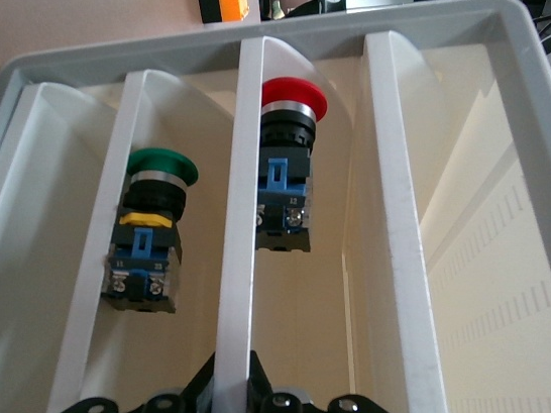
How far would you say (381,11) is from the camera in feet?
0.68

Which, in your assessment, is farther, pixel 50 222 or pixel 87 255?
pixel 50 222

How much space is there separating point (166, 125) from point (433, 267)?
24.6cm

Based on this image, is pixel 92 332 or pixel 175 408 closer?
pixel 175 408

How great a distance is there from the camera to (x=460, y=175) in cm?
27.0

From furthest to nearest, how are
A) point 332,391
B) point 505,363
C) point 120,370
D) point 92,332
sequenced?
point 332,391, point 505,363, point 120,370, point 92,332

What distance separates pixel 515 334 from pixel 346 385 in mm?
232

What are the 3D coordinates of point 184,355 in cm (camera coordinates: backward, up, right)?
(-26.5, -10.4, -6.4)

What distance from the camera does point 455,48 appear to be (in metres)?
0.22

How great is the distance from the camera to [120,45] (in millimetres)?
224

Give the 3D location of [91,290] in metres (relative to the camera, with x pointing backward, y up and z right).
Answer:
(-0.163, -0.036, -0.079)

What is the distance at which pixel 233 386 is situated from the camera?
0.430 ft

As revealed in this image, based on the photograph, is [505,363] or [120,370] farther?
[505,363]

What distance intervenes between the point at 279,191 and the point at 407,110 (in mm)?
120

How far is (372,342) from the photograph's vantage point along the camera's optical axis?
19.9 cm

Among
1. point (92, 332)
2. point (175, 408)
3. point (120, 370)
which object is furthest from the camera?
point (120, 370)

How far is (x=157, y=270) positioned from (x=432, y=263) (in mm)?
249

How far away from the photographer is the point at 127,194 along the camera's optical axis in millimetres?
187

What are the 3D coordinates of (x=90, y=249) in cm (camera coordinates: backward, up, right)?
(-17.2, -2.0, -8.4)

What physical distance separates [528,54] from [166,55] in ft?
0.59

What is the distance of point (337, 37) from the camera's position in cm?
21.1

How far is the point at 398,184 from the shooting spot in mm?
161

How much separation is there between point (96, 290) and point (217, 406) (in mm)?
74
